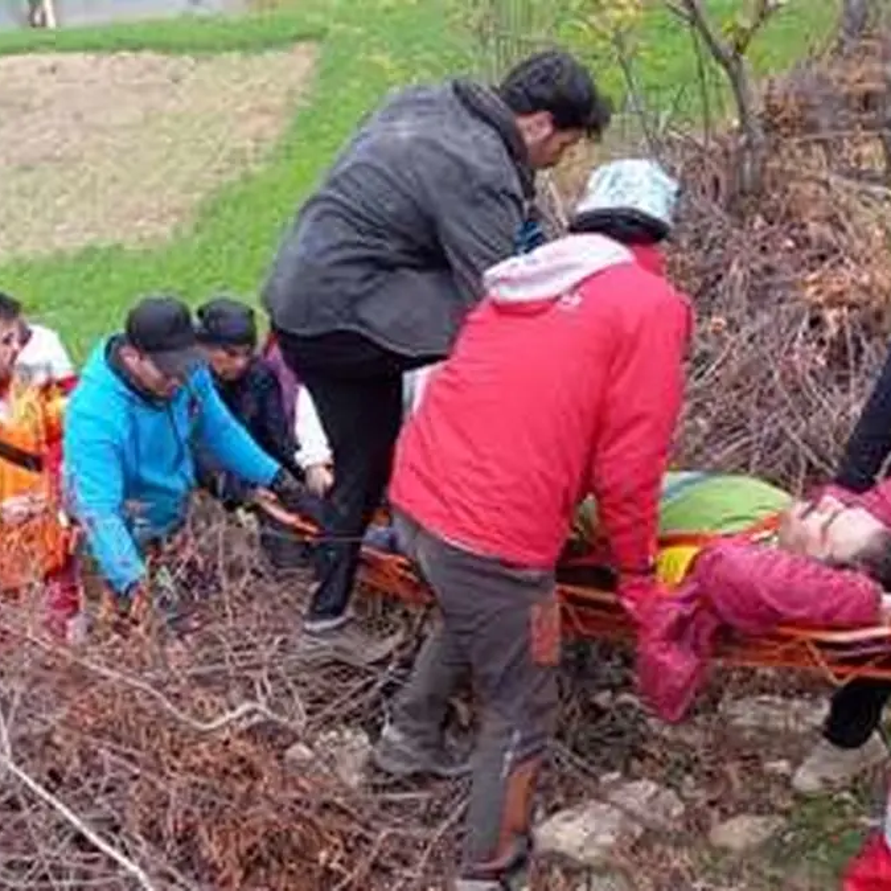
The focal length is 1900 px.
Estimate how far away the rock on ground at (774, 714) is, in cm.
503.1
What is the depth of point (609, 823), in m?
4.48
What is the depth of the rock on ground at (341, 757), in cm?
448.8
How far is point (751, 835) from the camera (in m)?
4.54
